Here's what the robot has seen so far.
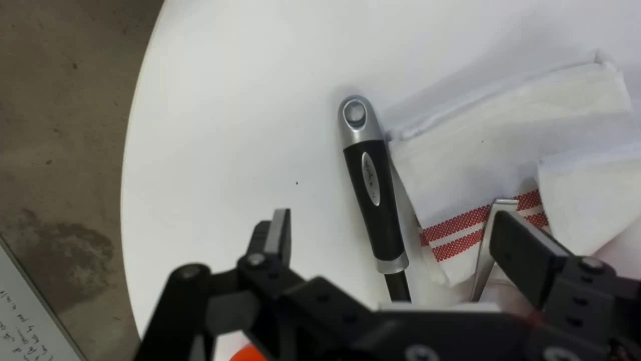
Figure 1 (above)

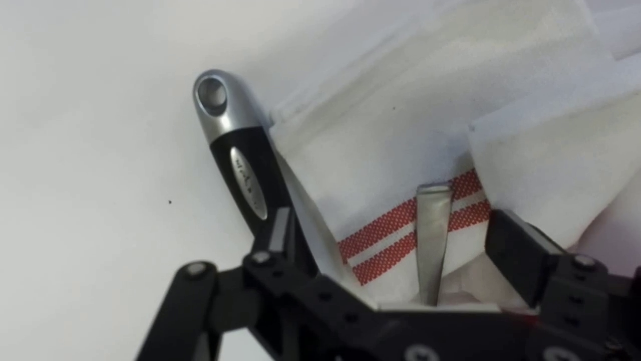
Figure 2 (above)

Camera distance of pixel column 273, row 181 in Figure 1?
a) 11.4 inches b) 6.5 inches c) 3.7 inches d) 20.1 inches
a) 11.4 inches

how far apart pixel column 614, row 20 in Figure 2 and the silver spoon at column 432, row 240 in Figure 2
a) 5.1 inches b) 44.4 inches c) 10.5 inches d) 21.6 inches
a) 5.1 inches

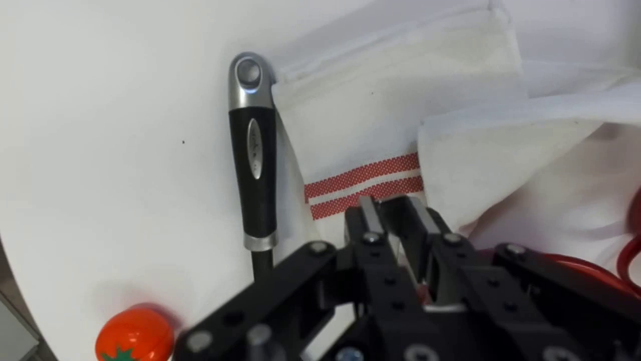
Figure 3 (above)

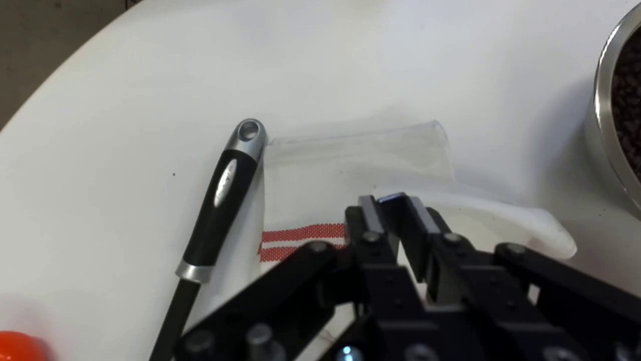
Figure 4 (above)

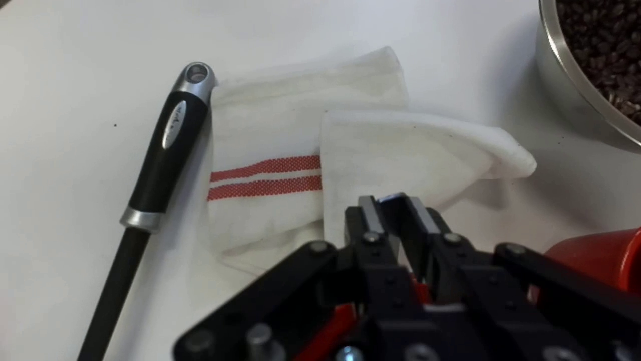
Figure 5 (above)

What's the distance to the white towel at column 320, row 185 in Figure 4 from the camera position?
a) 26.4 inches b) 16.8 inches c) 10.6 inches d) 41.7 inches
c) 10.6 inches

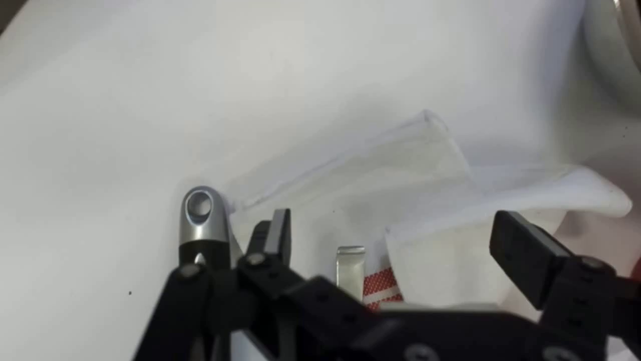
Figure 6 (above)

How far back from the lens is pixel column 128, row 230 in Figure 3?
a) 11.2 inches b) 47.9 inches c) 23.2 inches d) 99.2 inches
a) 11.2 inches

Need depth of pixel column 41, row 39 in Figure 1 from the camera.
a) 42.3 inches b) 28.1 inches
a) 42.3 inches

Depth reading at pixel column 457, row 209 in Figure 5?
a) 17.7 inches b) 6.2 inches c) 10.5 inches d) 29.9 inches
c) 10.5 inches

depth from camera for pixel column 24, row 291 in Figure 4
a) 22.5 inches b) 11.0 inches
b) 11.0 inches

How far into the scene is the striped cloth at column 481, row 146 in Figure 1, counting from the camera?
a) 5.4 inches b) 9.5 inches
b) 9.5 inches

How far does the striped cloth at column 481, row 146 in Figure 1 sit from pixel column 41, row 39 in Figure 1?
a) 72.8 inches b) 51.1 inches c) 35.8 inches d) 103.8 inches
b) 51.1 inches

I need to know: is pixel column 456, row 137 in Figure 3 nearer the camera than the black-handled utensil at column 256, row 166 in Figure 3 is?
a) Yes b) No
a) Yes

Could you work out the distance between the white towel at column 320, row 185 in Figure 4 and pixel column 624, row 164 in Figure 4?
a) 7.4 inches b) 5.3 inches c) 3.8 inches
a) 7.4 inches

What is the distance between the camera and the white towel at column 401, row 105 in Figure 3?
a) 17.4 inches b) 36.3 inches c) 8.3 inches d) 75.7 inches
c) 8.3 inches

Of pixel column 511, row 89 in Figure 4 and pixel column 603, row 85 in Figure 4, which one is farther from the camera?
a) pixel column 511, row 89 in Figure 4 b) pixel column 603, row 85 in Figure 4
a) pixel column 511, row 89 in Figure 4

